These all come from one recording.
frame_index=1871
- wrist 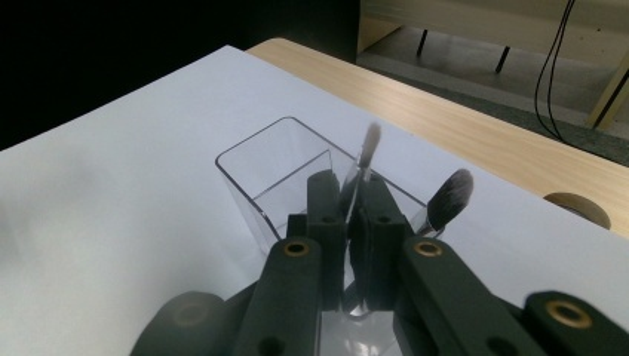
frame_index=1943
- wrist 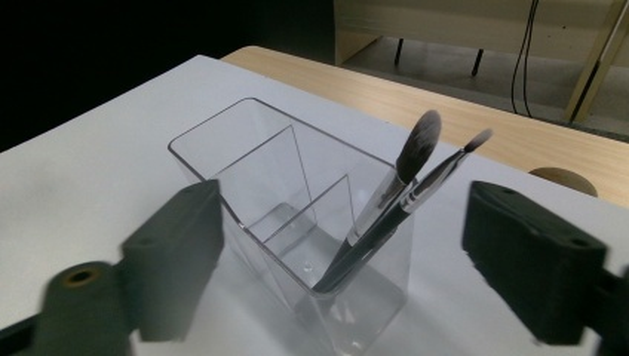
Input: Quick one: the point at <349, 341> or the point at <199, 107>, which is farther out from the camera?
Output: The more distant is the point at <199, 107>.
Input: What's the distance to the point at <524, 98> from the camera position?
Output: It's about 134 centimeters away.
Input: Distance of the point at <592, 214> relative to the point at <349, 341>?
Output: Roughly 19 centimeters in a straight line.
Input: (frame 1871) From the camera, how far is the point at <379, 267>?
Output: Roughly 8 centimeters.
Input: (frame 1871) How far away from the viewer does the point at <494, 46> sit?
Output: 168 centimeters, roughly.
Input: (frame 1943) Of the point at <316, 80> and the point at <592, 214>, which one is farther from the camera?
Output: I think the point at <316, 80>.
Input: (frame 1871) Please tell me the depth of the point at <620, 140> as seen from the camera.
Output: Estimated at 116 centimeters.
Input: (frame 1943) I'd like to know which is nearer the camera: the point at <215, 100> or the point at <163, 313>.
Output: The point at <163, 313> is nearer the lens.
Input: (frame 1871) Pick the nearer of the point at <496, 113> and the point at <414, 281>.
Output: Looks like the point at <414, 281>.
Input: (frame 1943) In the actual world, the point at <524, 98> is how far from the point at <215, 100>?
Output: 138 centimeters or so.
